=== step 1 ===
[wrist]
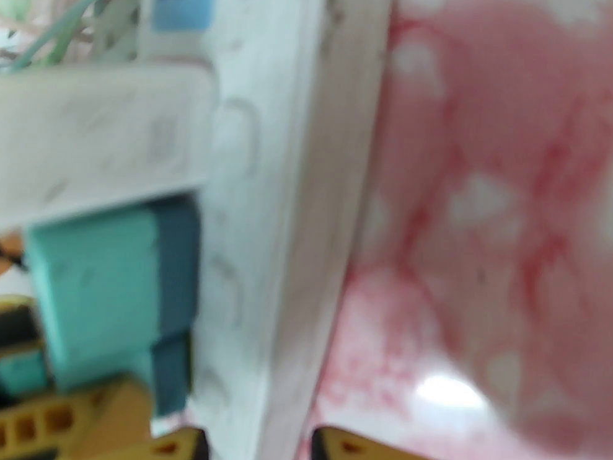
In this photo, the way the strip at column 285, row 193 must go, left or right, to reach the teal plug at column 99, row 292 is left.
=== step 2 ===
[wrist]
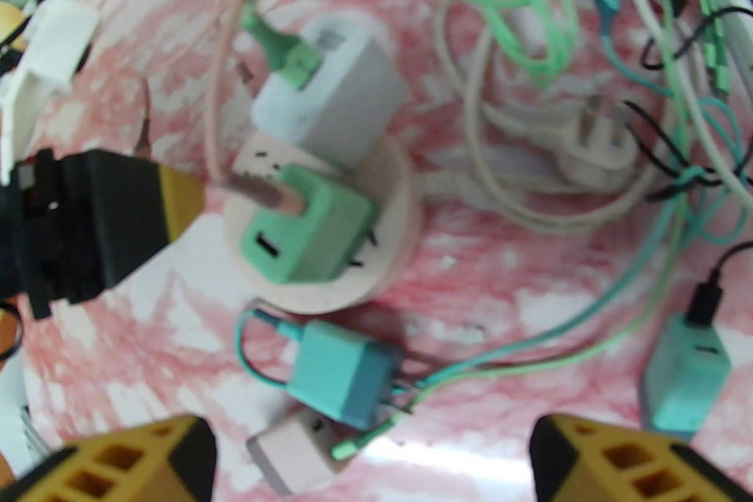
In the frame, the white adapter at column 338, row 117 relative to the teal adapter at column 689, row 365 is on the left.
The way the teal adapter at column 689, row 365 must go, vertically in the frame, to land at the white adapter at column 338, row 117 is up.
